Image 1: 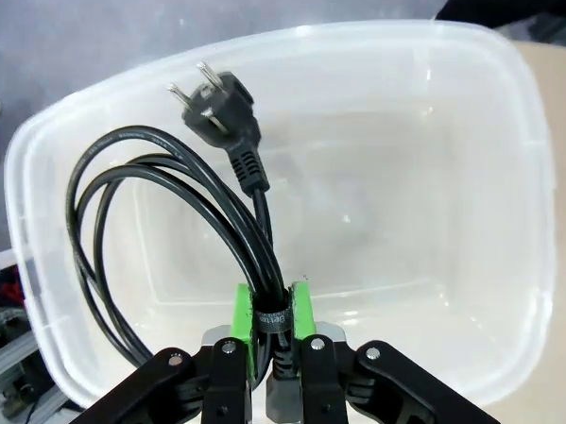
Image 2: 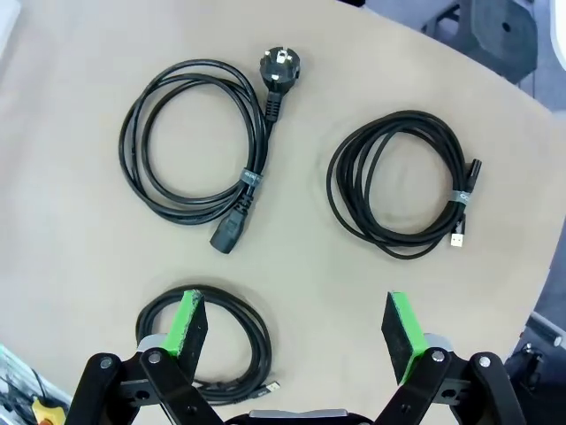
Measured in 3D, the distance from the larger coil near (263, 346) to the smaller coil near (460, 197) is 24.8 cm.
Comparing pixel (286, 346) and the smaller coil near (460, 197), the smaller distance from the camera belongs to the smaller coil near (460, 197).
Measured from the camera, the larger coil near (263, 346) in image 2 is 31.3 cm away.
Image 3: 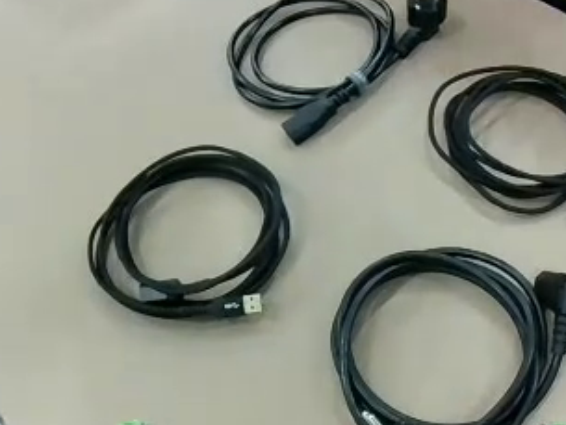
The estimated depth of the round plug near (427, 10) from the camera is 57.0 cm.
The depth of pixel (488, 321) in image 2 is 30.9 cm.
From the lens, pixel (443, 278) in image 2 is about 30.7 cm away.
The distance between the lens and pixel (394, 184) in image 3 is 51.1 cm.
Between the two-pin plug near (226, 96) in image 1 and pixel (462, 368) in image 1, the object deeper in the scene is pixel (462, 368) in image 1.
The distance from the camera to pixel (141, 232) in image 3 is 53.2 cm.
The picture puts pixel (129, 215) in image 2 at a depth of 31.8 cm.
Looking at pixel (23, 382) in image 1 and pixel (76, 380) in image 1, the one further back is pixel (23, 382) in image 1.
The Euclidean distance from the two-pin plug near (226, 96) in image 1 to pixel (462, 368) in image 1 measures 30.9 cm.
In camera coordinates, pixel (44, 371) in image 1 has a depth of 121.7 cm.
